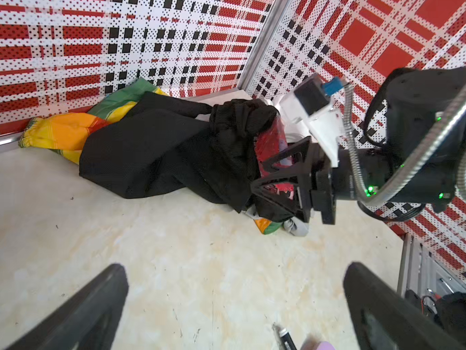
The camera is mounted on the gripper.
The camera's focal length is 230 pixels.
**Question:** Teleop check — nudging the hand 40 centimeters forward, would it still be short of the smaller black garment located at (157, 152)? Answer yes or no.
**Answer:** no

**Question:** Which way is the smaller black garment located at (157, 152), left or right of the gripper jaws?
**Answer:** My answer: left.

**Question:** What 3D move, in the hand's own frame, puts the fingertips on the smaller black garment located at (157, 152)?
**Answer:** Go 13.8 centimeters left, 10.8 centimeters down and 30.9 centimeters forward.

